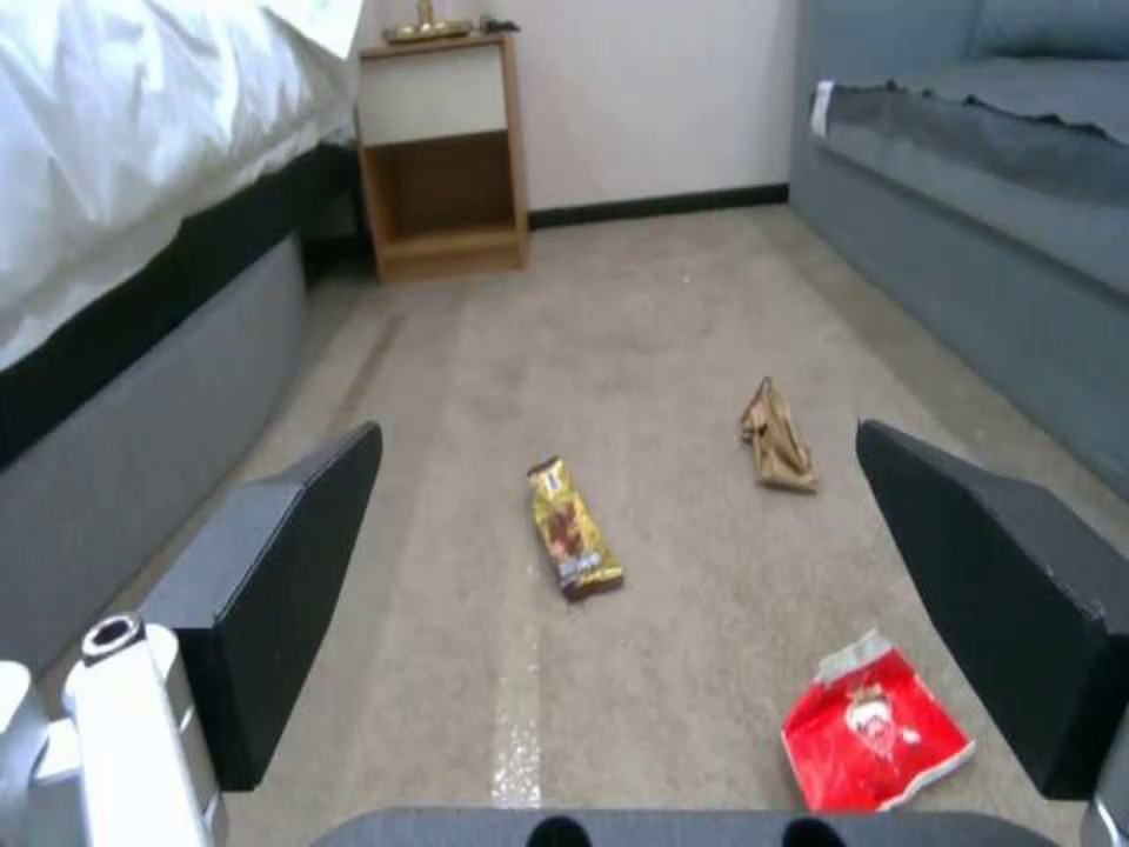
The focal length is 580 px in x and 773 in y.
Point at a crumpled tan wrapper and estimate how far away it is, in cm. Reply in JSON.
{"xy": [777, 438], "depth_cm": 78.8}
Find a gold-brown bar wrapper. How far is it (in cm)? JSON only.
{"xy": [574, 544], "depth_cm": 69.3}
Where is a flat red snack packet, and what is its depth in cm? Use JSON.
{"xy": [873, 732], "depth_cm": 45.4}
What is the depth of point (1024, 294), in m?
0.788
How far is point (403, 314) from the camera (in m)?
1.371
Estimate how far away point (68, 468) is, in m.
0.655
